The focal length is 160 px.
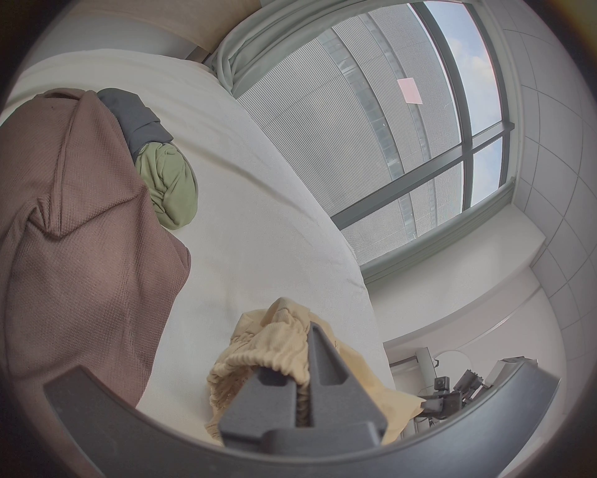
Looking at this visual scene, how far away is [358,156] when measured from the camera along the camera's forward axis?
1.165 m

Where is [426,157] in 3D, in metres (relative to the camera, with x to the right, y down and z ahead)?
(1.173, -0.748, 1.127)

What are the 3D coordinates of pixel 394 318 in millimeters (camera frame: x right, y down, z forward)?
(1134, 928, 1604)

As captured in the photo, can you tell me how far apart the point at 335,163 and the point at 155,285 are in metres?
1.328

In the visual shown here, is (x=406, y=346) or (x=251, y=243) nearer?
(x=251, y=243)

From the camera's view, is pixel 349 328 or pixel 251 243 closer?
pixel 251 243

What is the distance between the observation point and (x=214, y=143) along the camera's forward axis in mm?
344

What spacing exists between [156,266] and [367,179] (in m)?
1.498

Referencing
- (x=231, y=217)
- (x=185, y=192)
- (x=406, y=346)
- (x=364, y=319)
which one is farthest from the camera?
(x=406, y=346)

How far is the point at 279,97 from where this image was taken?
83.8 centimetres

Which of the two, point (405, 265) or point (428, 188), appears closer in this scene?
point (428, 188)

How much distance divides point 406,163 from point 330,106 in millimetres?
840

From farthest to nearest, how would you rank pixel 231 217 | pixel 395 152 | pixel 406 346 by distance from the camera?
pixel 406 346
pixel 395 152
pixel 231 217

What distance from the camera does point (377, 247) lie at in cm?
173.5

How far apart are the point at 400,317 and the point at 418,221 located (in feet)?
3.652

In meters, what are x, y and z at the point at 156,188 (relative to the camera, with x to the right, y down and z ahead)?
(-0.178, -0.064, 0.157)

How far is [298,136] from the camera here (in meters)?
1.044

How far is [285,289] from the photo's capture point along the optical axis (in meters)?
0.339

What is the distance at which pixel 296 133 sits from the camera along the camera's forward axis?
3.373 feet

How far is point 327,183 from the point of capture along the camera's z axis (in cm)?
131.1

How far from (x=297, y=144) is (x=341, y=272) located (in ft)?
3.083

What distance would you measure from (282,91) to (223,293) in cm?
119.7

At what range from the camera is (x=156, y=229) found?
0.143m
